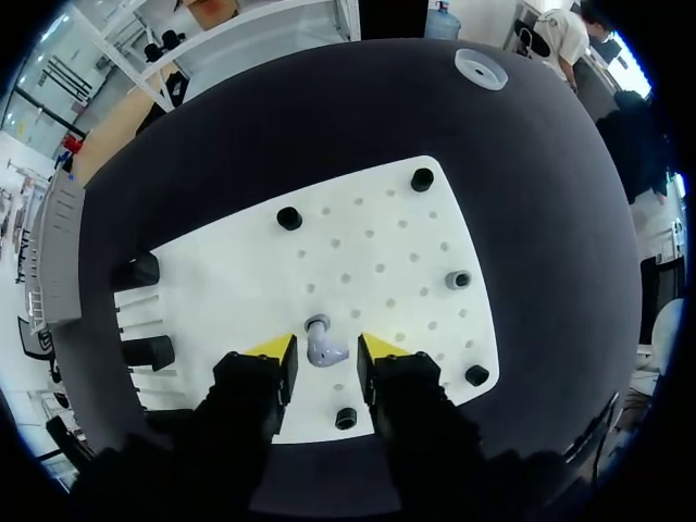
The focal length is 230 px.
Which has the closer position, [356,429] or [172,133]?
[356,429]

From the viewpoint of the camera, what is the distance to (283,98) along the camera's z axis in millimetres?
161

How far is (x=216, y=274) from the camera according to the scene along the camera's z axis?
13.4 cm

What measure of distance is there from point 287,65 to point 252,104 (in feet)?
0.206

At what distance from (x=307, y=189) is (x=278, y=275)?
5.4 centimetres

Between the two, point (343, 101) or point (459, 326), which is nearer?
point (459, 326)

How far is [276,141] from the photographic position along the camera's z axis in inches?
6.00

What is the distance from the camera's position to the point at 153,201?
6.31 inches

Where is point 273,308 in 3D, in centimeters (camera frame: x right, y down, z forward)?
(-3.5, 3.1, 12.6)

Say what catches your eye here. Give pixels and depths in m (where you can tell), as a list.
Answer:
- white board [380,234]: 0.127 m
- purple earbud [322,351]

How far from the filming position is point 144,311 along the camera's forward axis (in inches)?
5.38

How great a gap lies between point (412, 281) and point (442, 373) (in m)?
0.059

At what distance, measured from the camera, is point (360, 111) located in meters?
0.150

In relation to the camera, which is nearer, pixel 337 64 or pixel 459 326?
pixel 459 326

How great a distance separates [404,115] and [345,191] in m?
0.083

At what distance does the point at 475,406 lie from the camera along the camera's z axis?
10.8 cm

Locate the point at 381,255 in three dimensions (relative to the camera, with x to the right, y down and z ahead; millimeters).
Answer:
(26, 1, 125)

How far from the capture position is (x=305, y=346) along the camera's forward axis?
0.121 m
